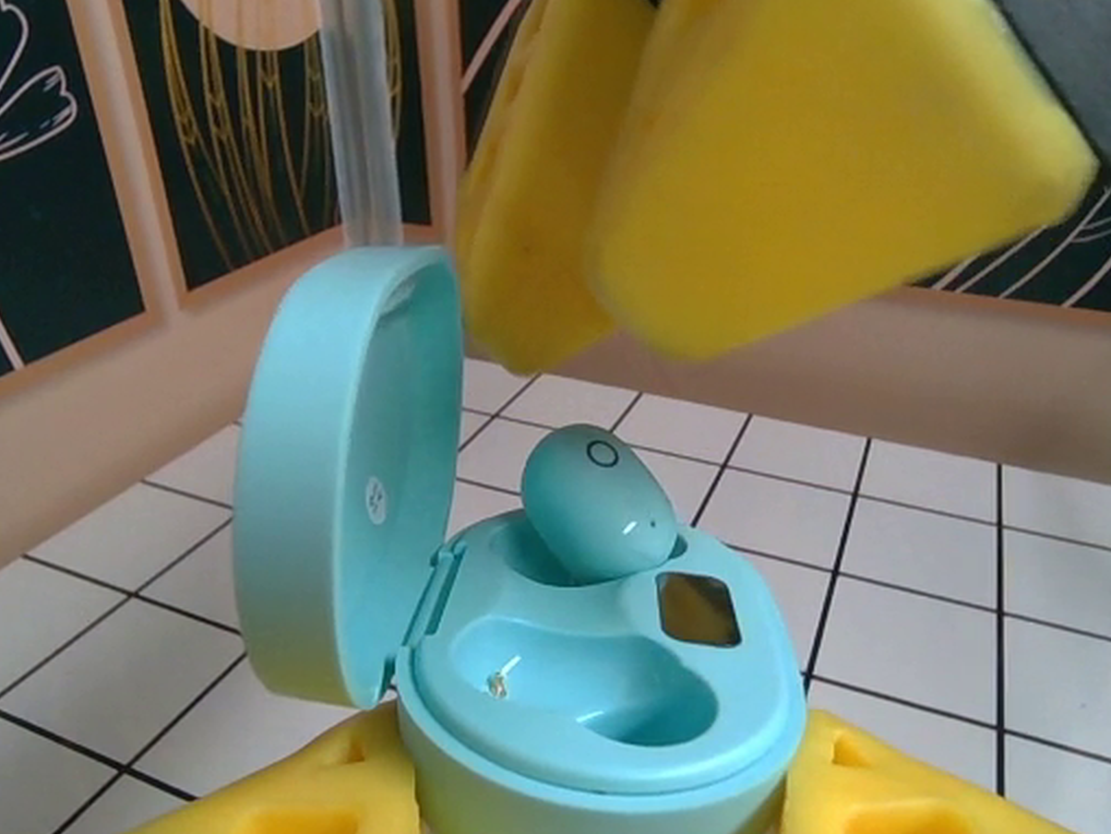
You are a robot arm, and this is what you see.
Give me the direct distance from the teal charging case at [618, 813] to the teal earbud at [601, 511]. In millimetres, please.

35 millimetres

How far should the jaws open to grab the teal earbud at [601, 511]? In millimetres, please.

14 millimetres

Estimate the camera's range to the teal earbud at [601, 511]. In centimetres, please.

9.4 centimetres

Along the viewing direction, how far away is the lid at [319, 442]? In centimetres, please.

6.7 centimetres

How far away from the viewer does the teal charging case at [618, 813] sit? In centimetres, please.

6.7 centimetres

